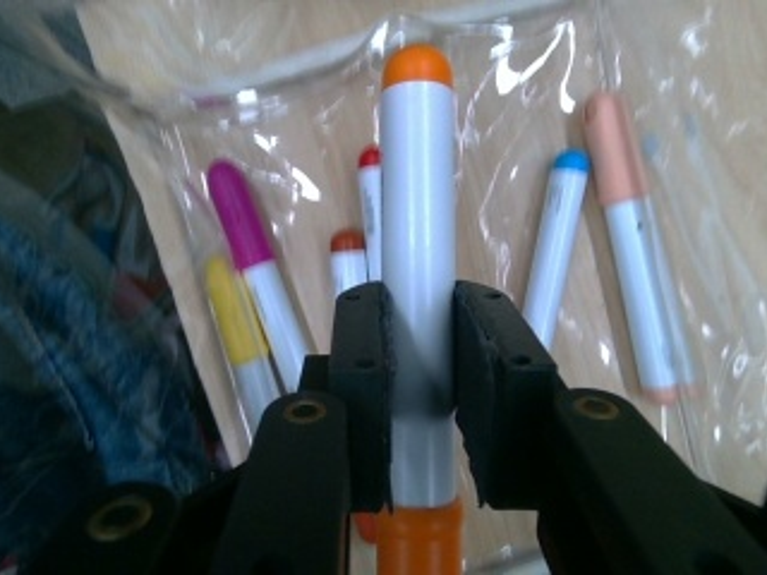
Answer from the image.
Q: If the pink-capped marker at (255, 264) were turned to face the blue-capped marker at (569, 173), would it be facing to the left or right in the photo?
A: right
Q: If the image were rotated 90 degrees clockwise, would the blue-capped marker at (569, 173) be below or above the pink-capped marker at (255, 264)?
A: below
